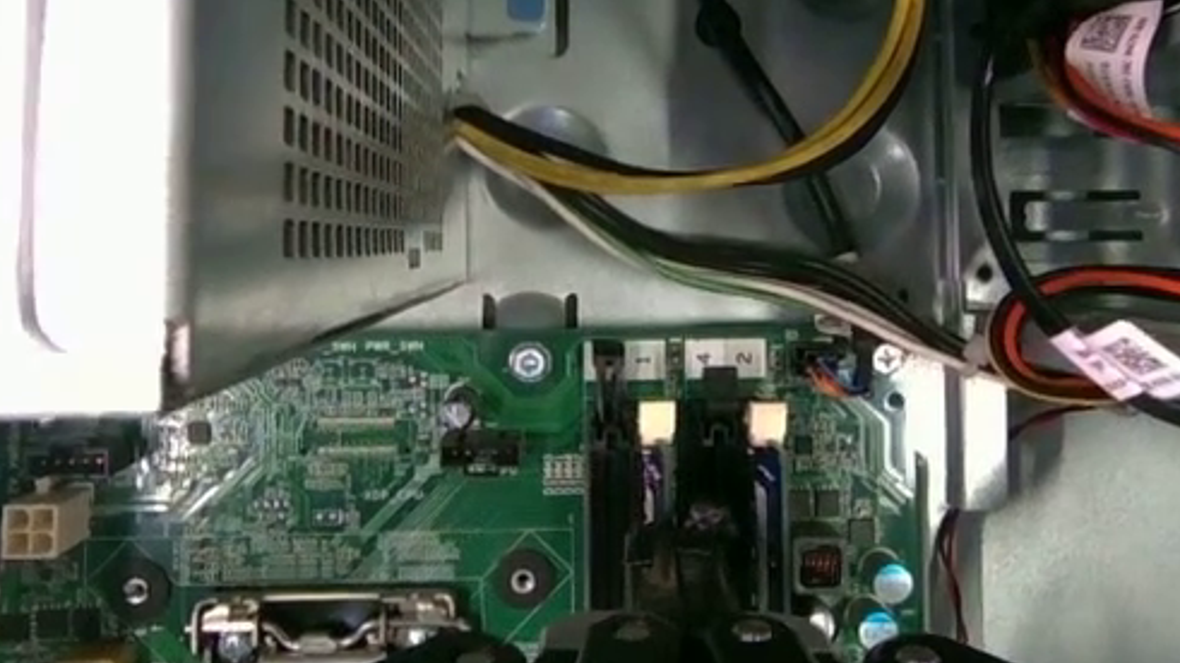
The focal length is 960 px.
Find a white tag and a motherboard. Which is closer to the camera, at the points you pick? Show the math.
White tag: pixel (1111, 42), depth ≈ 14.1 cm
Motherboard: pixel (75, 587), depth ≈ 18.4 cm
Comparison: 14.1 < 18.4
Answer: white tag
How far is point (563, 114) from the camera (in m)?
0.205
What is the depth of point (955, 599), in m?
0.198
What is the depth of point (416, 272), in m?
0.133
